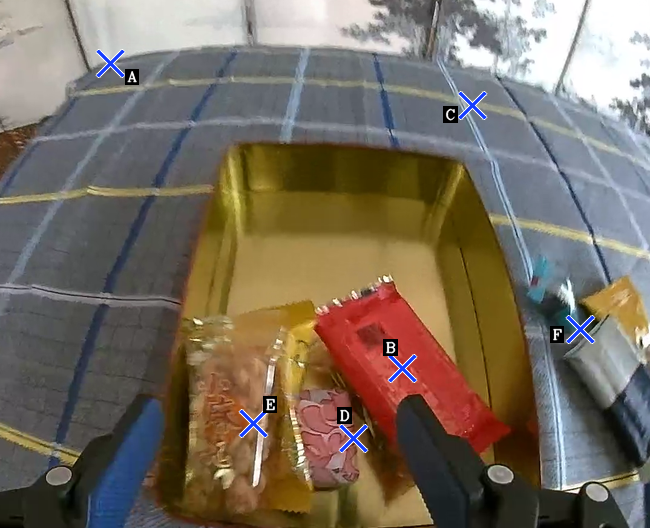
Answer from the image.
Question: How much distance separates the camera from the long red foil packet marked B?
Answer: Somewhere near 17 cm.

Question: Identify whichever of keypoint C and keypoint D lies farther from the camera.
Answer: Keypoint C.

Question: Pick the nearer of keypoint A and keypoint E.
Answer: The nearer one is keypoint E.

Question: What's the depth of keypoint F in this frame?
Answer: Estimated at 24 cm.

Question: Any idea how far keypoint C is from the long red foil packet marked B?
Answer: About 39 cm.

